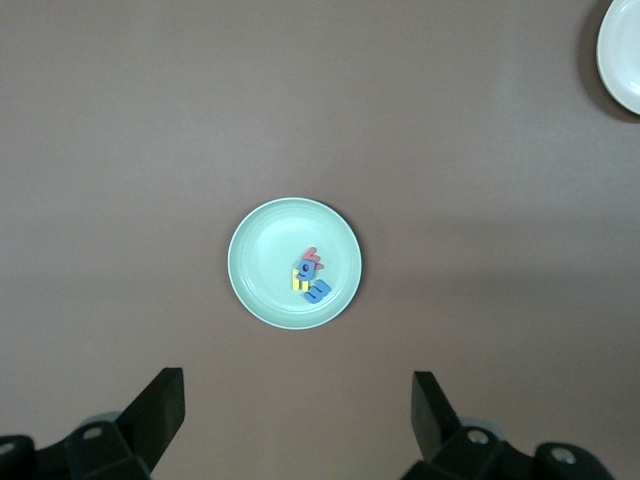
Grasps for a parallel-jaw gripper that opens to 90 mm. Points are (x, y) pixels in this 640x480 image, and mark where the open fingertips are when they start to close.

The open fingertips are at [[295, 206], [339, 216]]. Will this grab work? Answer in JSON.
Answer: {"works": false, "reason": "too_narrow"}

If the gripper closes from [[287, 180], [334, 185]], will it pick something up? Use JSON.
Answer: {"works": false, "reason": "misses"}

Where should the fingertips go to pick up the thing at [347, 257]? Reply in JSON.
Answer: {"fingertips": [[290, 262], [320, 261]]}

